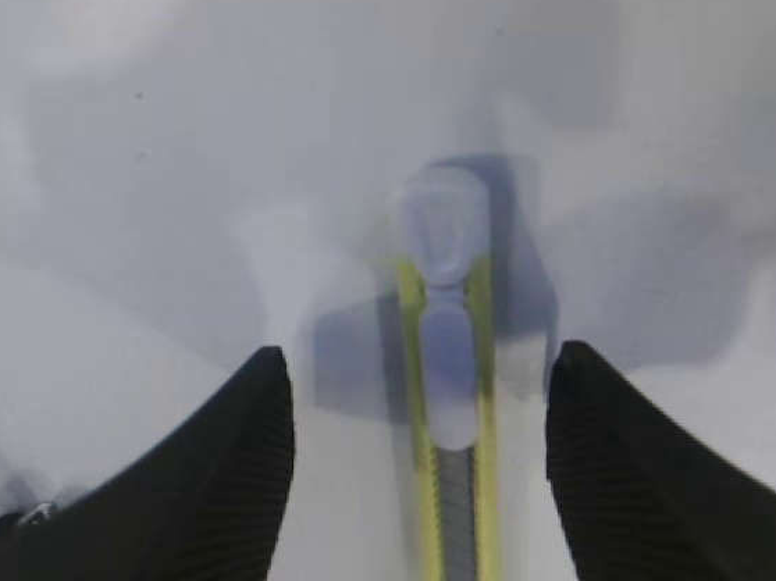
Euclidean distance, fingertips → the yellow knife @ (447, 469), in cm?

2.0

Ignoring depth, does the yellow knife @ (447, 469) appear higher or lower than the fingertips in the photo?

lower

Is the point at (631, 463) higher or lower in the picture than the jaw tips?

lower

